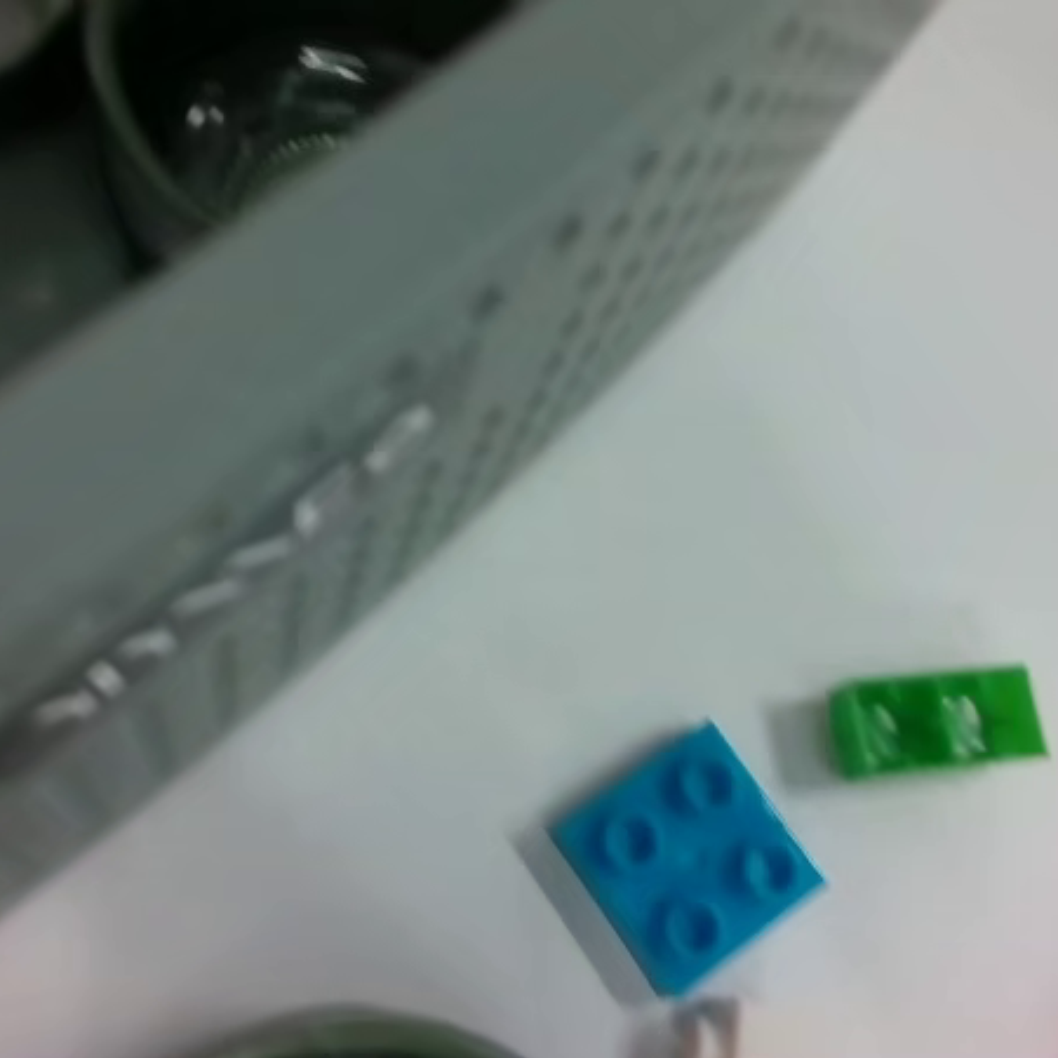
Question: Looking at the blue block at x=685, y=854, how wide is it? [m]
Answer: 0.032 m.

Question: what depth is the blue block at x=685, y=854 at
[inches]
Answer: 9.1 in.

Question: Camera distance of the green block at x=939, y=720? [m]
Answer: 0.240 m.

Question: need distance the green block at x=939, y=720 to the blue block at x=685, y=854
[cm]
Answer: 5.0 cm.

